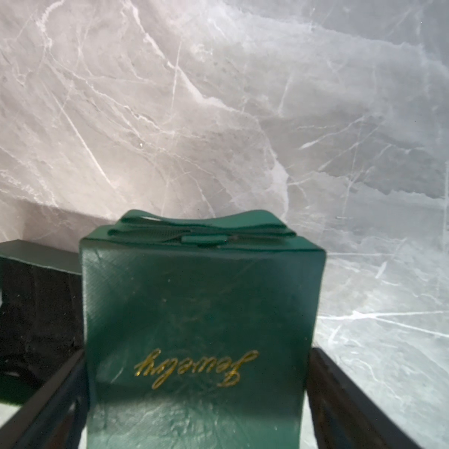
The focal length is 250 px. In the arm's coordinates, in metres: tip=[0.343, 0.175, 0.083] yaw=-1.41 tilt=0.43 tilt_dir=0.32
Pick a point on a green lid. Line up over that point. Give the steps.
Green lid: pixel (198, 302)
Going straight down, the gripper lands at: (200, 362)
Error right in the picture ≈ 0.000 m
Error up in the picture ≈ 0.023 m
Picture right, in the arm's axes = (cos(yaw), sin(yaw)) = (cos(-1.41), sin(-1.41)) = (0.160, -0.987)
Picture up, in the arm's axes = (-sin(yaw), cos(yaw)) = (0.987, 0.160)
Move = error right * picture right + error up * picture up = 0.000 * (0.160, -0.987) + 0.023 * (0.987, 0.160) = (0.023, 0.004) m
Target = tip + move = (0.343, 0.175) + (0.023, 0.004) = (0.366, 0.179) m
Length of the move = sqrt(0.023^2 + 0.004^2) = 0.023 m
Already lined up (within 0.02 m)? 0.023 >= 0.02, so no
